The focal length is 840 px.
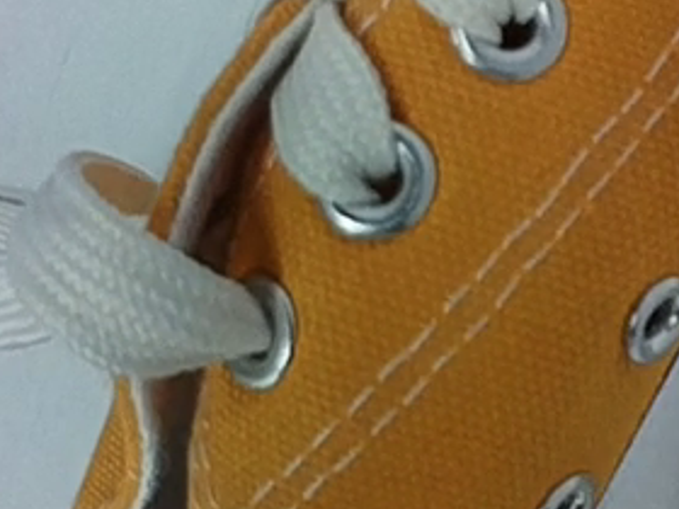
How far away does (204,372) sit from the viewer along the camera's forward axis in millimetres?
67

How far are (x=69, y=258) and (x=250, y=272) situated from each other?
0.58 inches

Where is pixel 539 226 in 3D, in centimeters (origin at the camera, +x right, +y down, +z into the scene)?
(1.5, -0.2, 6.3)

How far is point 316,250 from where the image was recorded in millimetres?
64

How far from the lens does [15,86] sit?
0.213 meters

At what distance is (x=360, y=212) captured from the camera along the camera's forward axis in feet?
0.210

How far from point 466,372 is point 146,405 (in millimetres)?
27

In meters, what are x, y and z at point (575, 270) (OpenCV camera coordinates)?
(0.019, 0.001, 0.064)

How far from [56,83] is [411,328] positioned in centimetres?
16.5

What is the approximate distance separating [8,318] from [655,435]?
0.526 feet

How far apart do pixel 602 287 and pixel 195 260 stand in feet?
0.107

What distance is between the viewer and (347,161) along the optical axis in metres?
0.064

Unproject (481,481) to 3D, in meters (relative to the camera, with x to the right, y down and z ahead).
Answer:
(0.011, 0.018, 0.065)

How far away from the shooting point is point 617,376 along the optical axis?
0.219 ft

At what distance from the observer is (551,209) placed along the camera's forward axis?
63mm

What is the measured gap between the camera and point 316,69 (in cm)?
6.6

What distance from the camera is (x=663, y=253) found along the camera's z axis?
0.065m
